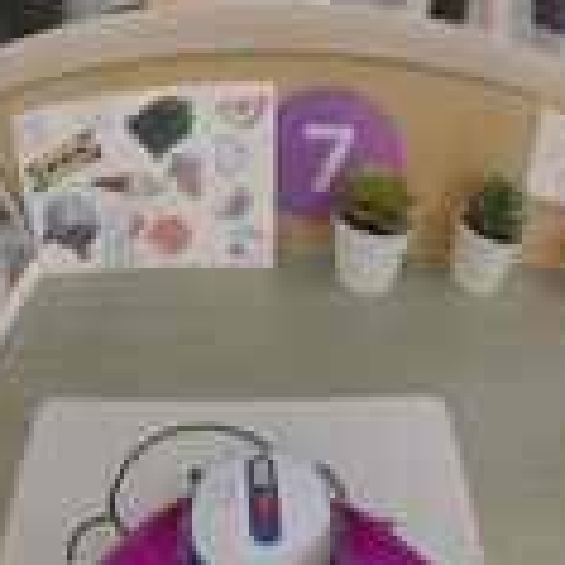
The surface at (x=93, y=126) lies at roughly 283 mm from the camera.
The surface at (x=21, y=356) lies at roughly 263 mm from the camera.
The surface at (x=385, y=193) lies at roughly 288 mm from the camera.
